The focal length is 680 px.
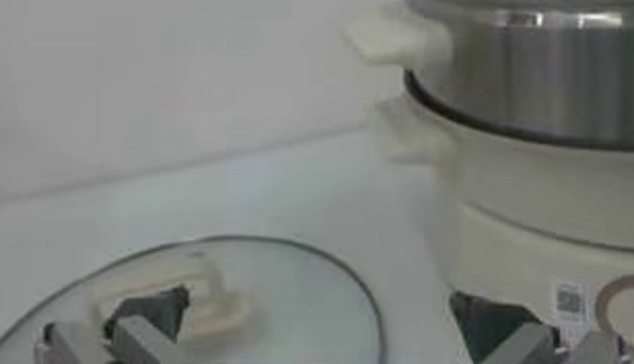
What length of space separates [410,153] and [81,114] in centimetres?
42.6

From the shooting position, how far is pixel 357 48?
368 millimetres

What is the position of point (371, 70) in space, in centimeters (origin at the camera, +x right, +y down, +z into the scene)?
(5.7, -11.7, 71.0)

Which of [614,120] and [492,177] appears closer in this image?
[614,120]

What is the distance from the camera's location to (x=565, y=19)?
28.9cm

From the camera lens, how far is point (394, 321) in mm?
454

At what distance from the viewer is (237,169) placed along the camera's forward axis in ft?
2.27

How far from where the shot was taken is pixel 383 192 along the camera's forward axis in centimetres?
60.2

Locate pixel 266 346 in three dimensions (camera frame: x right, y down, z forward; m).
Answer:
(-0.033, 0.107, 0.449)

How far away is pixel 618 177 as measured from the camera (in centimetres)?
31.3

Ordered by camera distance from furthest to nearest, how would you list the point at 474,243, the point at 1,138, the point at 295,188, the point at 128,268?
the point at 1,138, the point at 295,188, the point at 128,268, the point at 474,243

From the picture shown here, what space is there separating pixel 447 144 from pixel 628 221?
10.0 centimetres

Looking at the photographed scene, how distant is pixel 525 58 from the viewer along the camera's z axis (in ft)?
1.02

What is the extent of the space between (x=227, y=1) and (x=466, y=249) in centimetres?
37.4

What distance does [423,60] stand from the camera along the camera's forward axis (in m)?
0.36

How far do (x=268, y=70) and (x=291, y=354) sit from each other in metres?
0.34

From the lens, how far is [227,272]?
1.744 ft

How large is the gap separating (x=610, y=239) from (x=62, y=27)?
20.97 inches

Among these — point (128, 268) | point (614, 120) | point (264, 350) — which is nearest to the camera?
point (614, 120)

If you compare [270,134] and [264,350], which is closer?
[264,350]

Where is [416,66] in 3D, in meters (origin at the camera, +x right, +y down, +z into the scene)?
(0.053, -0.062, 0.359)

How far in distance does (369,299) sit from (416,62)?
186 millimetres

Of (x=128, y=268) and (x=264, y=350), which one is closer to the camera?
(x=264, y=350)
